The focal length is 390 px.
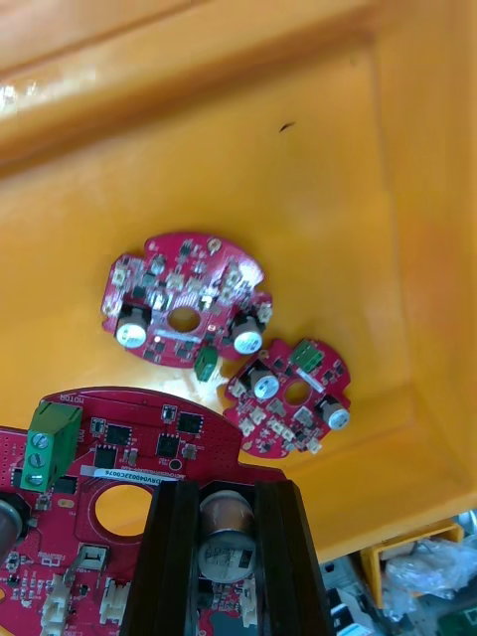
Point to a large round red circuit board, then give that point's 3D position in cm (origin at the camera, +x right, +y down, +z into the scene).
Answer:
(120, 446), at (-3.0, 3.9, 10.9)

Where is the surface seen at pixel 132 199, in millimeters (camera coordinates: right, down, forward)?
(-48, -55, 196)

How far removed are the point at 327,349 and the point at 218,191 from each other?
0.407 ft

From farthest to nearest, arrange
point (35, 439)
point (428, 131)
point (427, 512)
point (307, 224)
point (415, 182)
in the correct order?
point (427, 512)
point (307, 224)
point (415, 182)
point (428, 131)
point (35, 439)

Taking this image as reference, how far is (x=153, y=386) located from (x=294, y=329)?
9.7cm

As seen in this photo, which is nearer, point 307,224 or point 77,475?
point 77,475

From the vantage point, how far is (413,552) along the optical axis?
161.7cm

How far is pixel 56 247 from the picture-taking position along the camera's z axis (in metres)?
0.20

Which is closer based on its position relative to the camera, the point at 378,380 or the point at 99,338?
the point at 99,338

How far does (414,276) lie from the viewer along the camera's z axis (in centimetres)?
22.7

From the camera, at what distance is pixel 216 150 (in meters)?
0.19

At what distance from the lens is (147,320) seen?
0.21 meters

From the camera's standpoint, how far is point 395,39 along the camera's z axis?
0.17 metres

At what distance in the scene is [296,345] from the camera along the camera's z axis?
253 millimetres

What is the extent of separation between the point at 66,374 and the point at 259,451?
13.9 centimetres

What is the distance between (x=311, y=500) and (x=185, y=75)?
0.28m

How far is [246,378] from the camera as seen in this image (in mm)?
246

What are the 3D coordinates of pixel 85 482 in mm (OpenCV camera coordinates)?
(-41, 49, 110)
